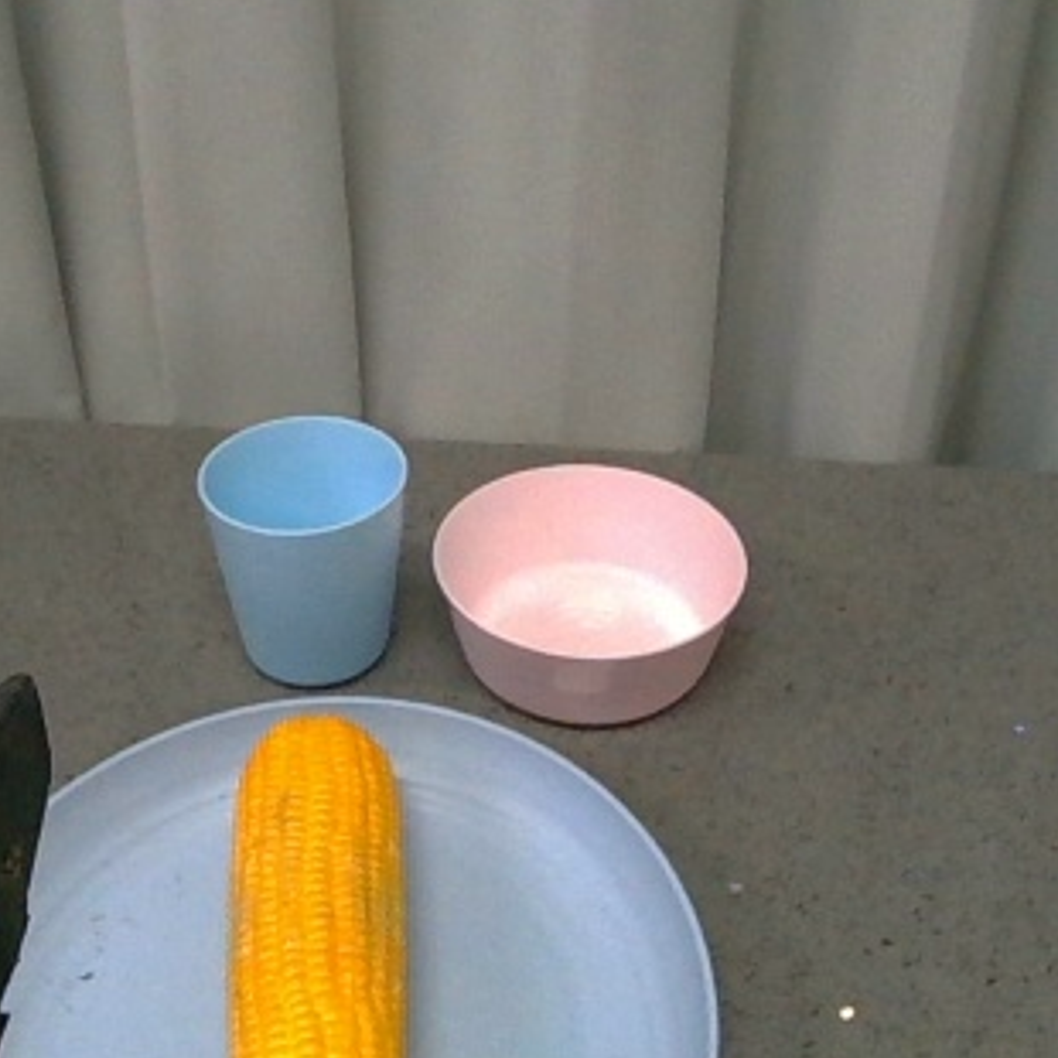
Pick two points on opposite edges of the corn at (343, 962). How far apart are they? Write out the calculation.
Physical size ≈ 4.9 cm
Endpoints: (230, 962), (407, 962)
Size in the image = 407 - 230 = 177 px
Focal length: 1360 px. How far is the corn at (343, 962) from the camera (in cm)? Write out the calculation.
Depth = focal length × physical size / size in the image = 1360 × 4.9 / 177 = 37.6 cm
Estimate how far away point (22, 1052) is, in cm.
38.5
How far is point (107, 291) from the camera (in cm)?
67.0
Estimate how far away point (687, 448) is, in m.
0.69
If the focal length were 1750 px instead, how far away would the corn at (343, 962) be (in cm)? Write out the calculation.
Depth = focal length × physical size / size in the image = 1750 × 4.9 / 177 = 48.4 cm
